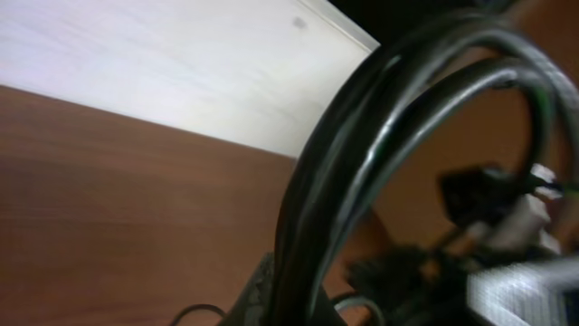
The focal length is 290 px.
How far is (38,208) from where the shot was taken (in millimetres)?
389

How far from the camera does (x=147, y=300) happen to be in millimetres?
395

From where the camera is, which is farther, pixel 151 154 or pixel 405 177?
pixel 405 177

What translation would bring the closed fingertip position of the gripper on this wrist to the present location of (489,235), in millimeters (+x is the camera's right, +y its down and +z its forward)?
(144, 18, 113)

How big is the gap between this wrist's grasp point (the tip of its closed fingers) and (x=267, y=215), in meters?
0.579

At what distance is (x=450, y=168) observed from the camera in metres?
0.887

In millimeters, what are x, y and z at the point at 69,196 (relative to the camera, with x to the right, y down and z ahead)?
(-322, 49, 423)

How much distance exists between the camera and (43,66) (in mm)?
478

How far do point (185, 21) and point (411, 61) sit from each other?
538mm

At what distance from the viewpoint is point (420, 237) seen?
0.915 meters

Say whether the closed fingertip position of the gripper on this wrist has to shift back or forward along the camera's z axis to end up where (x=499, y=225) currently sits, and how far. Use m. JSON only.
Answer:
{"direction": "forward", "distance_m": 0.111}

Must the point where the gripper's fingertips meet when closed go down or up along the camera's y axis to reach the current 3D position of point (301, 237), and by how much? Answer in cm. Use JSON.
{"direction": "up", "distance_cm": 1.8}

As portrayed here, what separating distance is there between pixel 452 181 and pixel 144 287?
1.326 ft

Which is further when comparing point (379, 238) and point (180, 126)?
point (379, 238)

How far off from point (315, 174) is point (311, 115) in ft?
2.479

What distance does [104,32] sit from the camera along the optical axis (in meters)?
0.473

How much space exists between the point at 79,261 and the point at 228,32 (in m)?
0.439

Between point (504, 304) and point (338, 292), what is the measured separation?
55.2cm

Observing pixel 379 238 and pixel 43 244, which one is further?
pixel 379 238

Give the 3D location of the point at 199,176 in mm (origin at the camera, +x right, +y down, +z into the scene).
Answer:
(-191, 26, 618)

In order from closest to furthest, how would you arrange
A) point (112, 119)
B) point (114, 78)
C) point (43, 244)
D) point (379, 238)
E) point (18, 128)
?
1. point (43, 244)
2. point (18, 128)
3. point (114, 78)
4. point (112, 119)
5. point (379, 238)

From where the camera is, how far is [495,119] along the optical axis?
2.701 feet

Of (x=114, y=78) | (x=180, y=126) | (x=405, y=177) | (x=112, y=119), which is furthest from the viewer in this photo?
(x=405, y=177)

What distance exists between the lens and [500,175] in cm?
20.7

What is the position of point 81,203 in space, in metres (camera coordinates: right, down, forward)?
(-0.306, 0.058, 0.428)

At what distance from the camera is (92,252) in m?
0.393

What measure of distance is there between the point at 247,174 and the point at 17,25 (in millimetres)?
475
